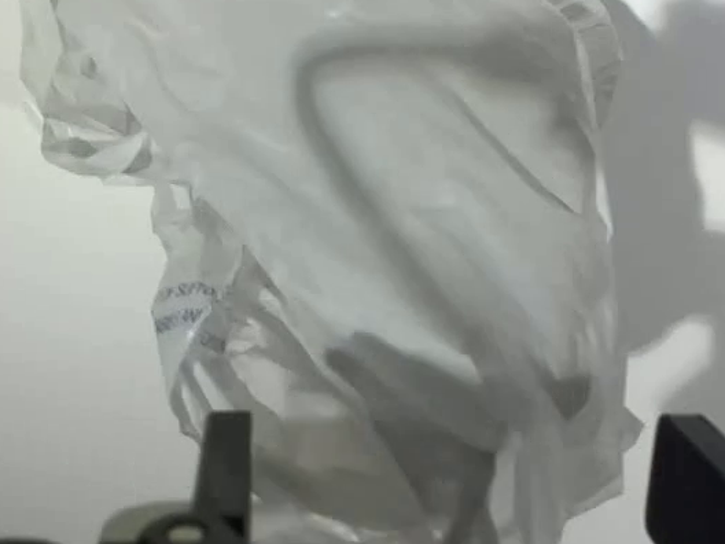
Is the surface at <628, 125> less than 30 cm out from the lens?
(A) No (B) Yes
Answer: A
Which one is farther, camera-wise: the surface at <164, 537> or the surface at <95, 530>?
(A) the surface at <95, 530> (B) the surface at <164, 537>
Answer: A
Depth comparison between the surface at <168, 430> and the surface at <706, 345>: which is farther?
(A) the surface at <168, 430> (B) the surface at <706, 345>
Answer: A
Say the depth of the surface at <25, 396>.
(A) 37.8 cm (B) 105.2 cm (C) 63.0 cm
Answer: C
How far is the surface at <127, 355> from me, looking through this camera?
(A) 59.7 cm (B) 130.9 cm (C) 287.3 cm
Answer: A
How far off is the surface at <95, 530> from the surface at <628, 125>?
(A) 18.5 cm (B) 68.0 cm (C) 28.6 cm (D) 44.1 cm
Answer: D
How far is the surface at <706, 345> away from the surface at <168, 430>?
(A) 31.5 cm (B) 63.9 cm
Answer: A
